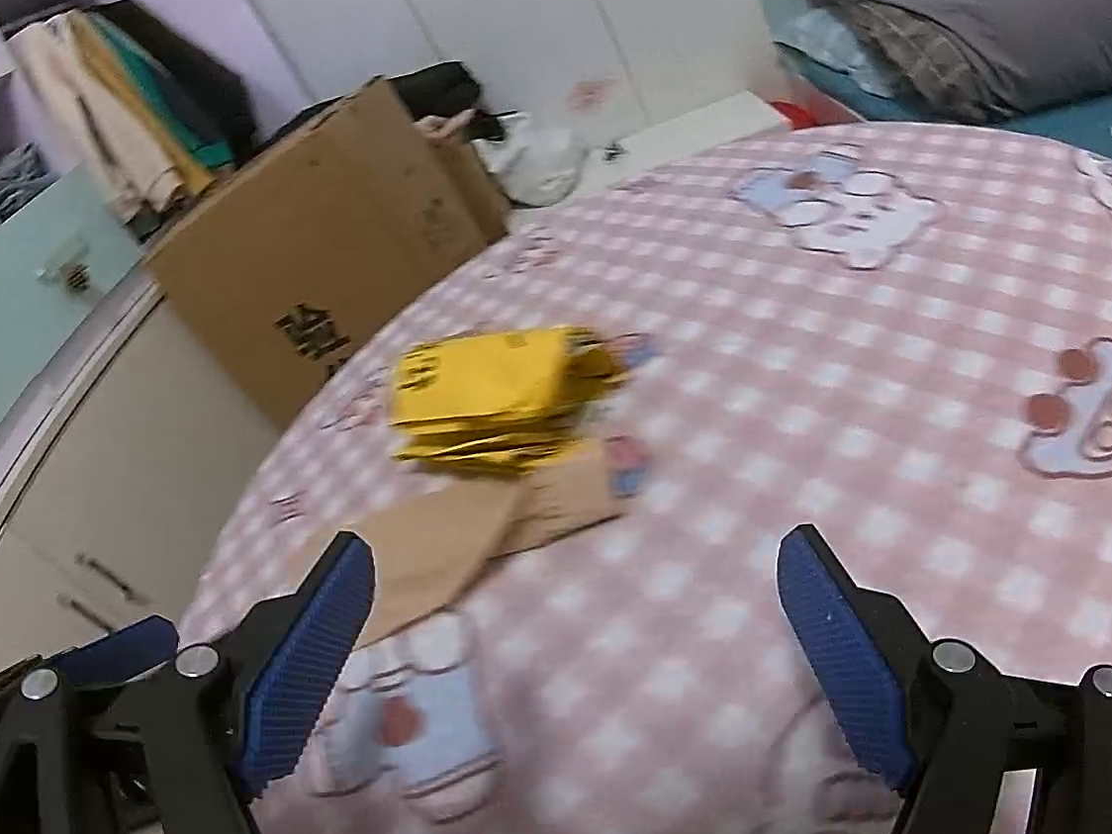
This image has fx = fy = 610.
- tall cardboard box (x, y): column 334, row 238
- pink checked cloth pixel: column 920, row 377
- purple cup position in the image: Not found
